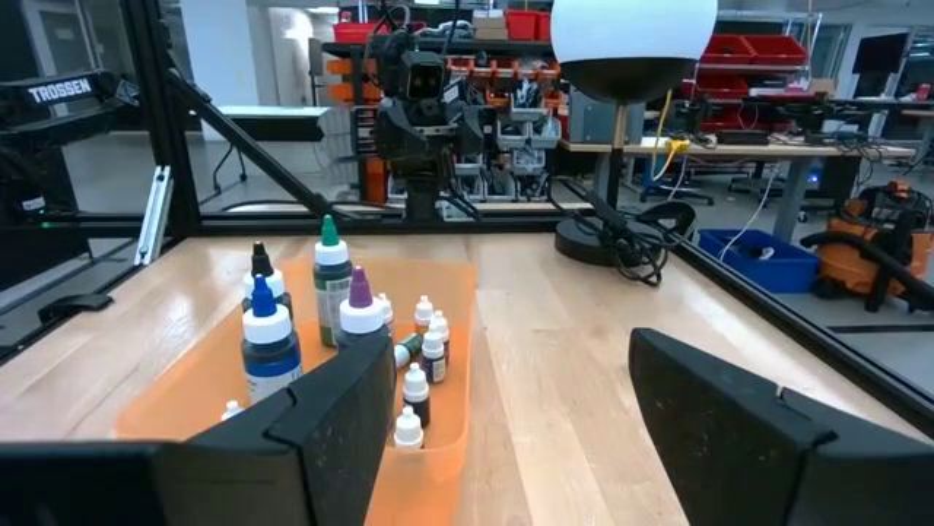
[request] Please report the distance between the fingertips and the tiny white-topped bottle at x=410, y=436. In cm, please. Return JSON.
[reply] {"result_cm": 19.3}
